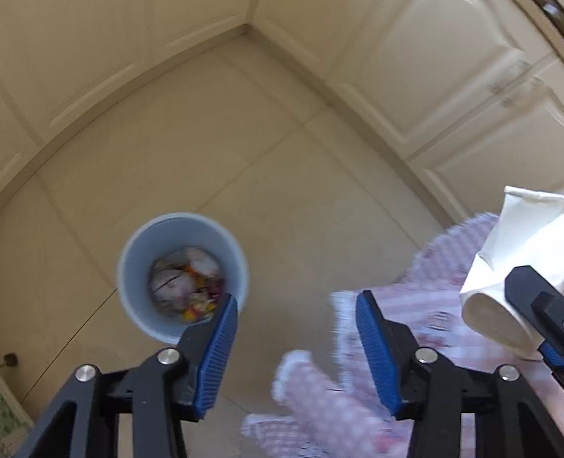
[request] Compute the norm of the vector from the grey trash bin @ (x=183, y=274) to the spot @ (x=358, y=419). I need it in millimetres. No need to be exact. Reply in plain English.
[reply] distance from the grey trash bin @ (x=183, y=274) to the spot @ (x=358, y=419) is roughly 542 mm
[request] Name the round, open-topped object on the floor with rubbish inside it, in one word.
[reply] Bin
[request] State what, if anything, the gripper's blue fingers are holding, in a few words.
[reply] Nothing between the fingers
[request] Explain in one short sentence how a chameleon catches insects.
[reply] A chameleon catches insects by shooting out its long, sticky tongue.
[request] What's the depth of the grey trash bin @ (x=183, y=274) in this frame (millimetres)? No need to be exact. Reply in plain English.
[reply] The grey trash bin @ (x=183, y=274) sits 686 mm from the camera.
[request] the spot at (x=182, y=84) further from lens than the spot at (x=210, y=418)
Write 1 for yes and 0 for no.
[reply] 1
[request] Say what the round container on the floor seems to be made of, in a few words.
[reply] Light-coloured plastic
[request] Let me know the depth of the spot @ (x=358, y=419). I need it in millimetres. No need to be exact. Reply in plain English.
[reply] The spot @ (x=358, y=419) is at a depth of 264 mm.
